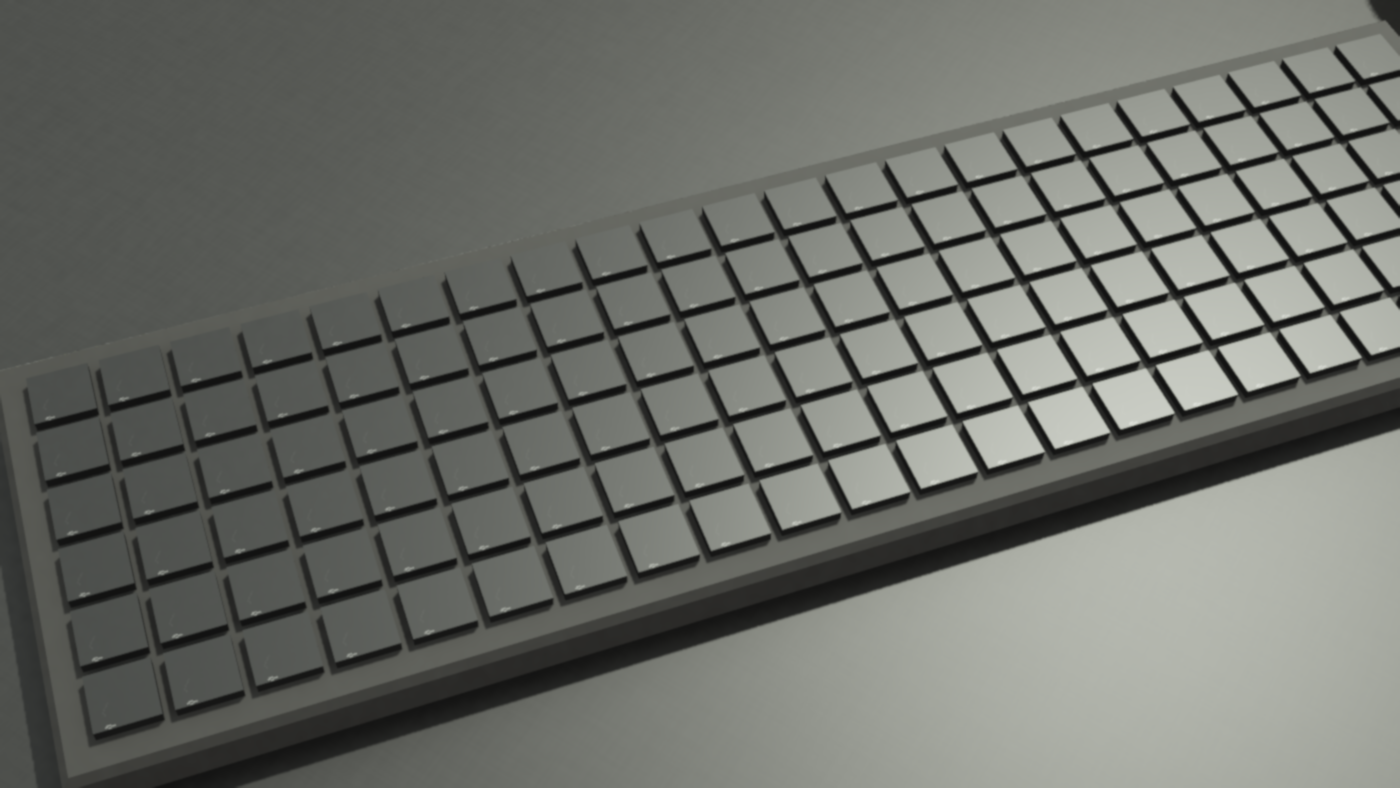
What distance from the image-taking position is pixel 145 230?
56.2cm

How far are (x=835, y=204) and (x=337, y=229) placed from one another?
0.479 feet

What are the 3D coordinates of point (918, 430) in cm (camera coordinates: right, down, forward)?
(5.7, 1.0, 50.4)

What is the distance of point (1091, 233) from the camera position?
544mm

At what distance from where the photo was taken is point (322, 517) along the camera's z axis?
1.577 ft

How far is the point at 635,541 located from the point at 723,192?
0.125 m

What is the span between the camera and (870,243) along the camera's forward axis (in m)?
0.540

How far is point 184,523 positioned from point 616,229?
0.479 feet

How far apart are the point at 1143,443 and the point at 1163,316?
0.140 ft

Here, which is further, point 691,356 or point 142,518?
point 691,356

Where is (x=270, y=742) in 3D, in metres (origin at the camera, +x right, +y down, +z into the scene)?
(-0.102, 0.082, 0.454)

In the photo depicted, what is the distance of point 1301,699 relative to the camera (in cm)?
47.2

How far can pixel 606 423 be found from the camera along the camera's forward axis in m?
0.500

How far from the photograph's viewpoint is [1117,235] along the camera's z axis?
544 millimetres

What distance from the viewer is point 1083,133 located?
1.866ft

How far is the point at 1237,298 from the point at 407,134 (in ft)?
0.823

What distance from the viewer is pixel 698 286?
20.85 inches

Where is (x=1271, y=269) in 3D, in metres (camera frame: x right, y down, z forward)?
(0.161, -0.035, 0.540)

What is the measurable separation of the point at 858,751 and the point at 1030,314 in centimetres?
13.6

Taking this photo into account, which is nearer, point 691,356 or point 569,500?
point 569,500
